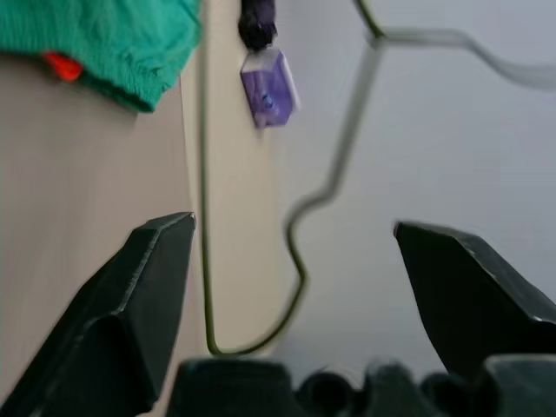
Pixel 177,300 appears at a camera distance of 8cm.
Comparing pixel 412,231 and pixel 46,49, the smaller distance from the camera belongs to pixel 412,231.
The distance between the lens and pixel 94,95 is 25cm.
The image puts pixel 120,116 at a depth of 28cm.
Between pixel 413,226 and pixel 245,374, the one that lies farther from the camera is pixel 413,226.
